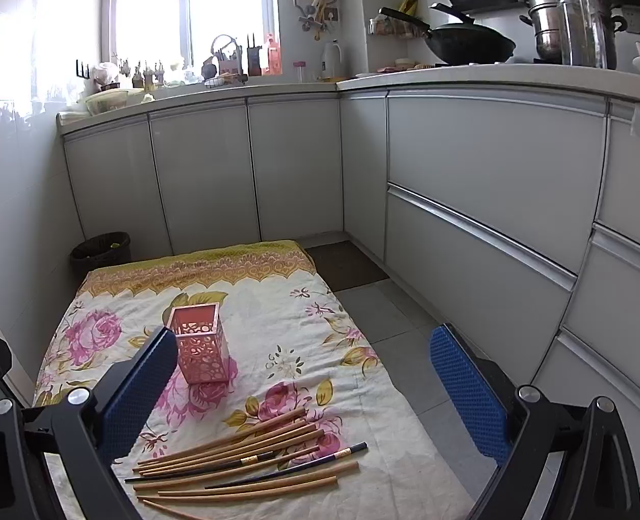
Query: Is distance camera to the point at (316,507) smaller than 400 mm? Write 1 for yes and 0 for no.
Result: 1
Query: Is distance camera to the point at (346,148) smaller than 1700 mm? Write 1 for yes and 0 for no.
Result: 1
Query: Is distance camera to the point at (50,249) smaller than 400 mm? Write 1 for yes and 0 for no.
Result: 0
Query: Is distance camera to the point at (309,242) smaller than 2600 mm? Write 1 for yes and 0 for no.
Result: 1
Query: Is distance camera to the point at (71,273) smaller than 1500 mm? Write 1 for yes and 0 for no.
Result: 1
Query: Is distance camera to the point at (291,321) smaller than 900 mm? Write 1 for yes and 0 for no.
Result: 1
